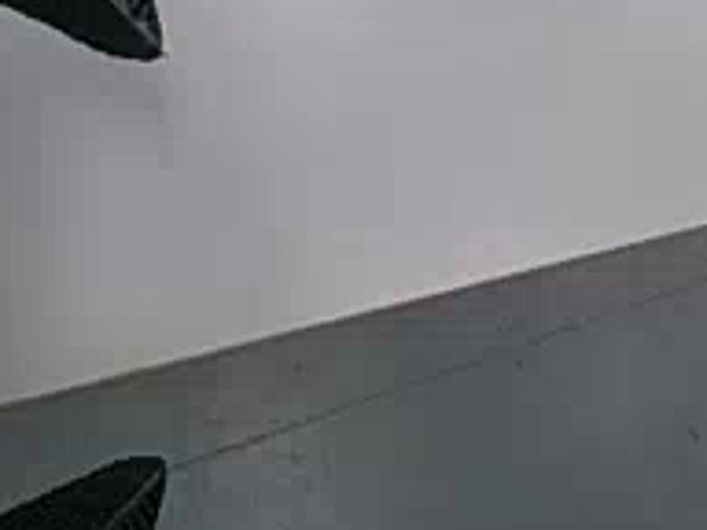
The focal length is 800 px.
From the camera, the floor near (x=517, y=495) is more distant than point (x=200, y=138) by 106.4 cm.
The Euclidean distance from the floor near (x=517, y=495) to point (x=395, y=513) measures 24.8 cm.
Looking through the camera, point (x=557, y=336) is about 149.2 cm away.
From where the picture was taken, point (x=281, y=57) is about 30.7 cm away.
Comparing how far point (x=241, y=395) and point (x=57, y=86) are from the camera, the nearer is point (x=57, y=86).
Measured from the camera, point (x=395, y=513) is 122.0 cm away.
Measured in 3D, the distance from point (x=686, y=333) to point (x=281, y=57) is 160.9 cm.
